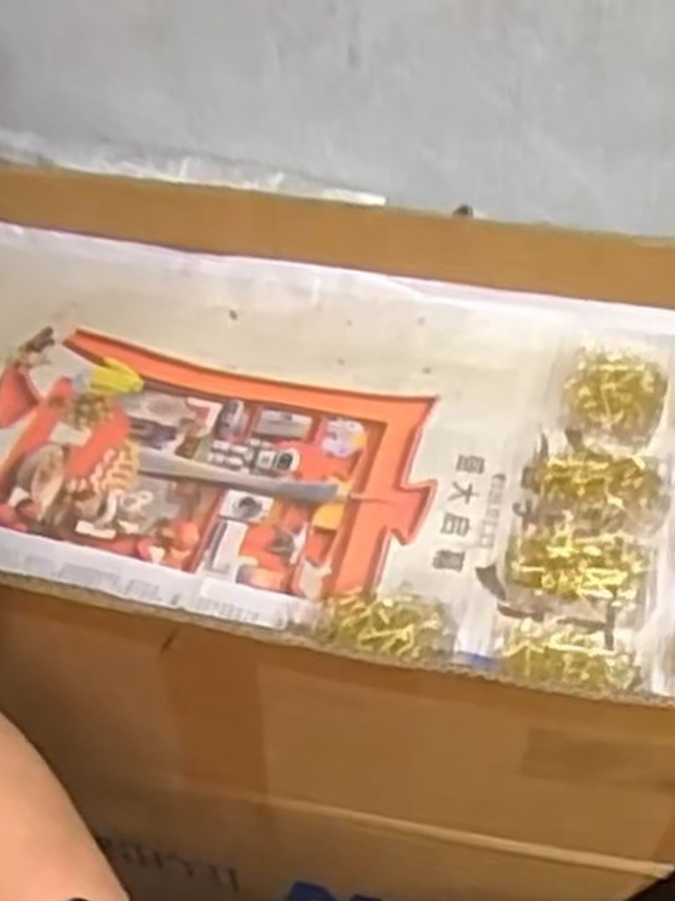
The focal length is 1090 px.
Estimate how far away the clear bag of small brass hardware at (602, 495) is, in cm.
59.1
